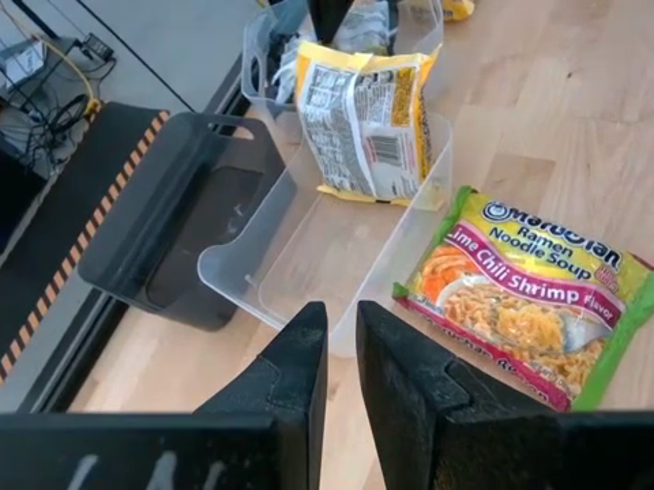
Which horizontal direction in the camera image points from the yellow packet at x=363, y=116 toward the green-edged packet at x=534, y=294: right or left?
Right
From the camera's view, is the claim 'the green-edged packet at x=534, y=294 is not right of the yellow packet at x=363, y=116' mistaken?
Yes
